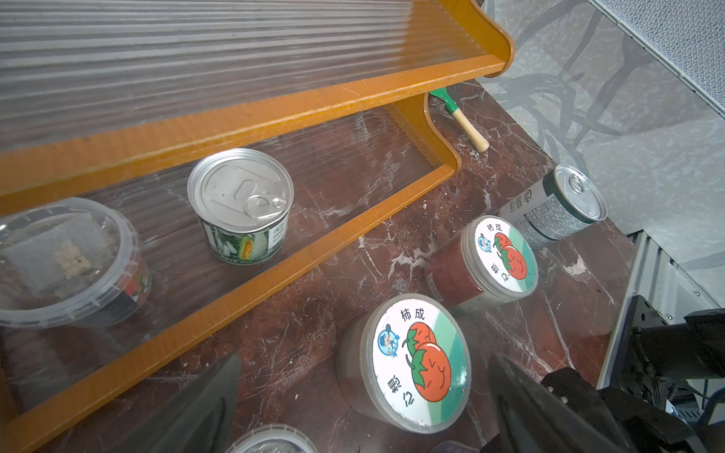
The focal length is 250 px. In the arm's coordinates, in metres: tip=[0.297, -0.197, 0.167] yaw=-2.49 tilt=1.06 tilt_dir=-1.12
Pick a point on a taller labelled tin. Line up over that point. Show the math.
Taller labelled tin: at (240, 189)
Going straight down, the gripper lands at: (302, 384)
Gap right in the image ≈ -0.073 m
Gap up in the image ≈ 0.121 m
Image right, in the arm's axes = (cos(yaw), sin(yaw)) = (cos(-2.49), sin(-2.49)) = (-0.795, -0.606)
Image up, in the arm's axes = (-sin(yaw), cos(yaw)) = (0.606, -0.795)
Move = gap right × image right + gap up × image up = -0.073 × (-0.795, -0.606) + 0.121 × (0.606, -0.795) = (0.131, -0.052) m
Target = tip + move = (0.297, -0.197) + (0.131, -0.052) = (0.428, -0.249) m
Distance to move = √(0.131² + (-0.052)²) = 0.141 m
Already lined up (within 0.02 m)? 0.141 ≥ 0.02, so no
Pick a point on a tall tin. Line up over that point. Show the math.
Tall tin: at (560, 205)
Going straight down, the gripper lands at: (302, 384)
Gap right in the image ≈ 0.256 m
Gap up in the image ≈ 0.162 m
Image right, in the arm's axes = (cos(yaw), sin(yaw)) = (cos(-2.49), sin(-2.49)) = (-0.795, -0.606)
Image up, in the arm's axes = (-sin(yaw), cos(yaw)) = (0.606, -0.795)
Move = gap right × image right + gap up × image up = 0.256 × (-0.795, -0.606) + 0.162 × (0.606, -0.795) = (-0.105, -0.284) m
Target = tip + move = (0.297, -0.197) + (-0.105, -0.284) = (0.192, -0.481) m
Distance to move = √((-0.105)² + (-0.284)²) = 0.303 m
Already lined up (within 0.02 m)? 0.303 ≥ 0.02, so no
